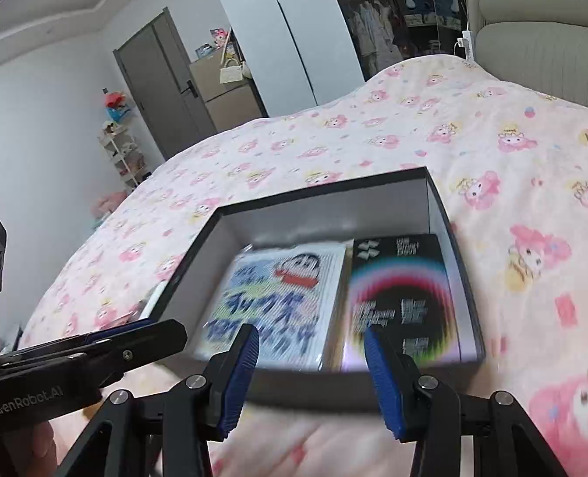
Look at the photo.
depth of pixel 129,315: 0.408 metres.
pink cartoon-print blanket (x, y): 468,145
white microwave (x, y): Not in frame.
